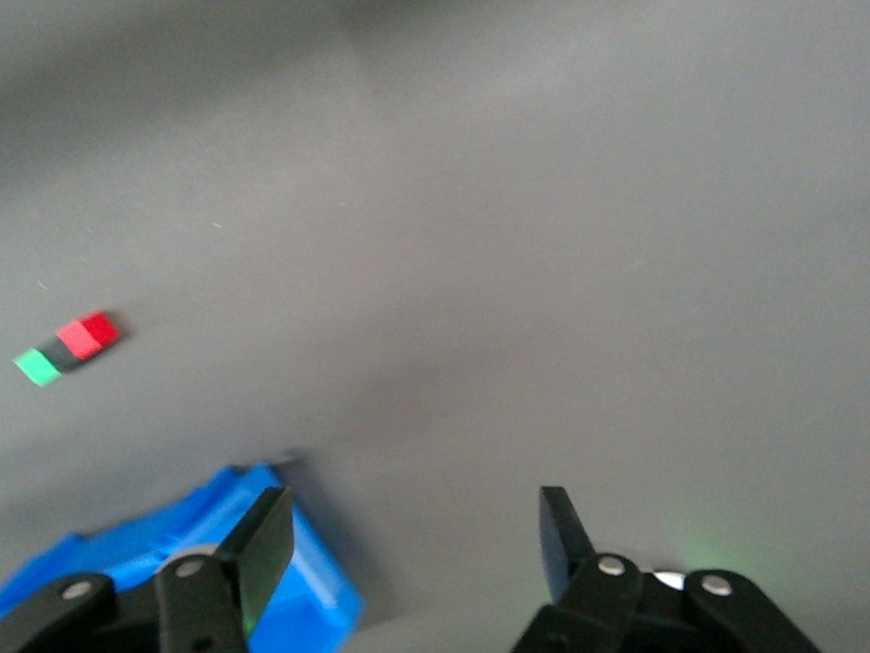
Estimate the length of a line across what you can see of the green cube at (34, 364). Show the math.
True size ≈ 4.1 cm
Edge pixels: (24, 354), (51, 381)
Size in pixels = √((51 - 24)² + (381 - 354)²) = 38 px
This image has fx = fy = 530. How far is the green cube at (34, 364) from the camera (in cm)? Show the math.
Distance = focal length · true size / size in pixels = 530 · 4.1 / 38 = 57.2 cm
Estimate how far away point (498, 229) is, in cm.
55.6
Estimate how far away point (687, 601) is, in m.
0.102
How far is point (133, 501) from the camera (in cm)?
70.4
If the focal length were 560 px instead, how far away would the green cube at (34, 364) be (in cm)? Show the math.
Distance = focal length · true size / size in pixels = 560 · 4.1 / 38 = 60.4 cm
